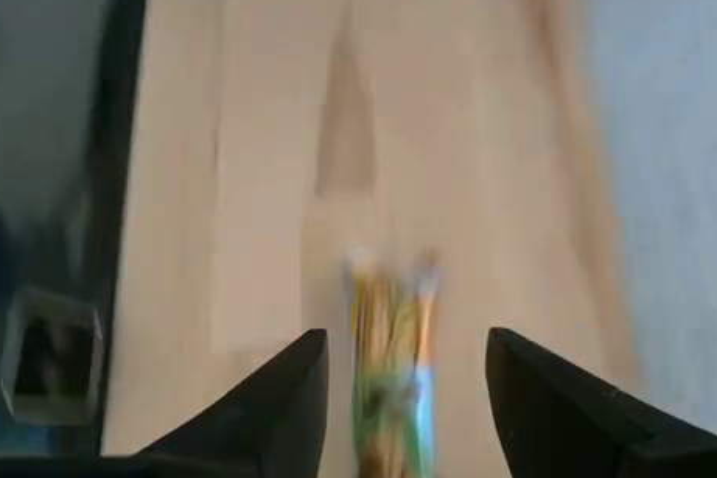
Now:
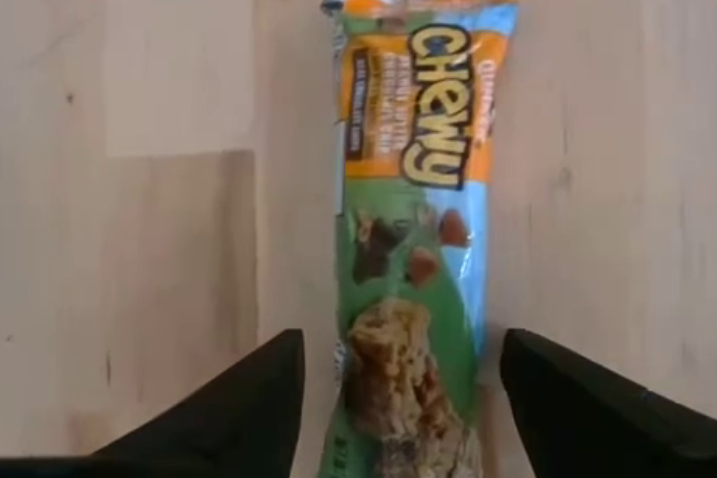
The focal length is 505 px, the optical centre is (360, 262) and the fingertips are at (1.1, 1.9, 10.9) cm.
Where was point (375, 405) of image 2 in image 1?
out of view
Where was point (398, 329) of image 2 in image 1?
[387, 445]
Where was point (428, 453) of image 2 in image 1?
out of view
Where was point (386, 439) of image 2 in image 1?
out of view
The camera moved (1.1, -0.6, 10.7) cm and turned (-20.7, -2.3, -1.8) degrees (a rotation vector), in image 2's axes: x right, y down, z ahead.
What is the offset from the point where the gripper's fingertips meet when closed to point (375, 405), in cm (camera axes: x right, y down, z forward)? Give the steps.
Same point in image 1: out of view, so can't triangulate
Estimated depth ≈ 9.7 cm
Right of the camera = (x - centre x) * depth / focal length = (375 - 360) * 9.7 / 505 = 0.3 cm
Down from the camera = (y - centre y) * depth / focal length = (405 - 262) * 9.7 / 505 = 2.7 cm
Offset = (right, down, depth) - fingertips = (0.3, 2.7, 9.7) - (1.1, 1.9, 10.9) = (-0.8, 0.8, -1.2) cm
Between the fingers? yes
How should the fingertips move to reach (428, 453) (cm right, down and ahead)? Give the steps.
Same point in image 1: out of view, so can't triangulate
Estimated depth ≈ 9.6 cm
Right of the camera = (x - centre x) * depth / focal length = (428 - 360) * 9.6 / 505 = 1.3 cm
Down from the camera = (y - centre y) * depth / focal length = (453 - 262) * 9.6 / 505 = 3.6 cm
Offset = (right, down, depth) - fingertips = (1.3, 3.6, 9.6) - (1.1, 1.9, 10.9) = (0.2, 1.7, -1.3) cm
Between the fingers? maybe
